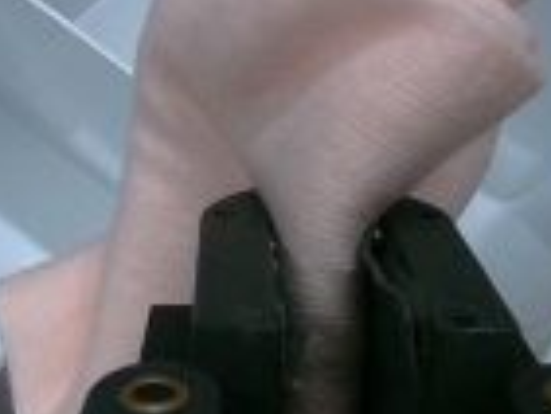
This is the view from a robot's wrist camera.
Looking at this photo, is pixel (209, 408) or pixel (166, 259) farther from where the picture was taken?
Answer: pixel (166, 259)
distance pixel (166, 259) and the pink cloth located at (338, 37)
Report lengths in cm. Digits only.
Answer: 3.4
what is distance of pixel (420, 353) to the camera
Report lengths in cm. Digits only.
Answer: 7.5
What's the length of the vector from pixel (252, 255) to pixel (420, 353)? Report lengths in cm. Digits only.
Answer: 2.0
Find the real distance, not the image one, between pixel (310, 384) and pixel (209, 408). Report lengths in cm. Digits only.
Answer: 2.7
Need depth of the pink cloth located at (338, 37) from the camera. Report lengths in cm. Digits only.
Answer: 8.4
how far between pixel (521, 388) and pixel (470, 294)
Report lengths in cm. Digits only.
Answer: 1.0
